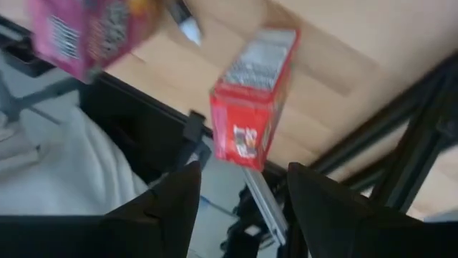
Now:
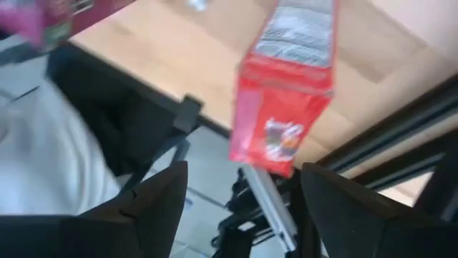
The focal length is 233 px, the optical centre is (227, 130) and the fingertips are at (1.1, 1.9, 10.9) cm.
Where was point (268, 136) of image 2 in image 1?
[235, 138]
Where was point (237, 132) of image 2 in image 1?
[215, 136]
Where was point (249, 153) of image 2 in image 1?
[227, 152]
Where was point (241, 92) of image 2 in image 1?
[213, 109]
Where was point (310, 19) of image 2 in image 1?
[270, 53]
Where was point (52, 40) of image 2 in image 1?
[90, 76]
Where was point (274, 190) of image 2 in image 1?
[269, 192]
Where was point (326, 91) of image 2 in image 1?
[269, 106]
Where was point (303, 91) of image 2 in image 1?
[254, 106]
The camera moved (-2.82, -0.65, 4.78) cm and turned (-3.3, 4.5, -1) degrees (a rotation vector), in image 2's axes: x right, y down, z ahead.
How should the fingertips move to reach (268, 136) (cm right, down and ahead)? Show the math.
Match in image 1: (235, 138)
Lens distortion: small
With the camera's turn undone = (235, 138) rotated by (3.3, -4.5, 1) degrees = (217, 125)
Shift in x = 217 − 268 = -51 px
Pixels from centre = 217 − 227 = -10 px
Depth = (focal length × move right − pixels from centre × move ahead) ÷ shift = (233 × (-2.82) − (-10) × 4.78) ÷ (-51) = (-657.06 − (-47.8)) ÷ (-51) = -609.26 ÷ (-51) = 11.9 cm
Right of the camera = (x − centre x) × depth ÷ focal length = (268 − 227) × 11.9 ÷ 233 = 2.1 cm
Down from the camera = (y − centre y) × depth ÷ focal length = (136 − 130) × 11.9 ÷ 233 = 0.3 cm
From the fingertips = (right, down, depth) − fingertips = (2.1, 0.3, 11.9) − (1.1, 1.9, 10.9) = (1.0, -1.6, 1.0) cm
Between the fingers? maybe
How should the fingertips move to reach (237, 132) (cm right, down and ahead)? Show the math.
Match in image 1: (215, 136)
Lens distortion: small
With the camera's turn undone = (215, 136) rotated by (3.3, -4.5, 1) degrees = (197, 122)
Shift in x = 197 − 237 = -40 px
Pixels from centre = 197 − 227 = -30 px
Depth = (focal length × move right − pixels from centre × move ahead) ÷ shift = (233 × (-2.82) − (-30) × 4.78) ÷ (-40) = (-657.06 − (-143.4)) ÷ (-40) = -513.66 ÷ (-40) = 12.8 cm
Right of the camera = (x − centre x) × depth ÷ focal length = (237 − 227) × 12.8 ÷ 233 = 0.5 cm
Down from the camera = (y − centre y) × depth ÷ focal length = (132 − 130) × 12.8 ÷ 233 = 0.1 cm
From the fingertips = (right, down, depth) − fingertips = (0.5, 0.1, 12.8) − (1.1, 1.9, 10.9) = (-0.6, -1.8, 1.9) cm
Between the fingers? no
